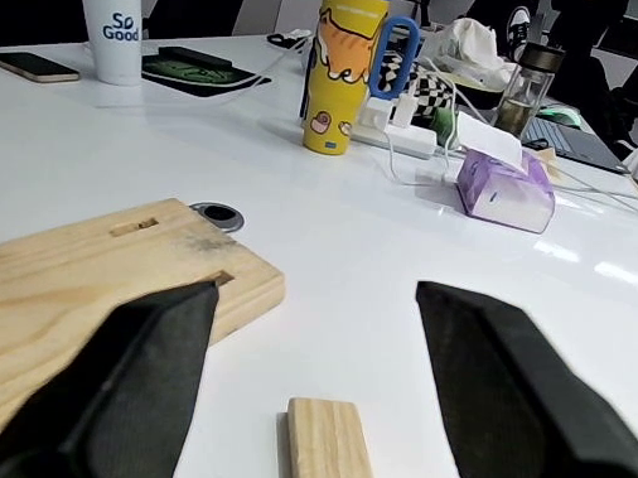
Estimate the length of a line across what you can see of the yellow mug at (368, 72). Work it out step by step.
Physical span ~ 13.5 cm
Edge pixels: (309, 59), (406, 81)
Apparent span = sqrt((406 - 309)**2 + (81 - 59)**2) = 99 px
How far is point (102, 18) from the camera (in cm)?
57.5
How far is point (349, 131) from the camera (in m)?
0.566
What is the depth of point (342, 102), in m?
0.524
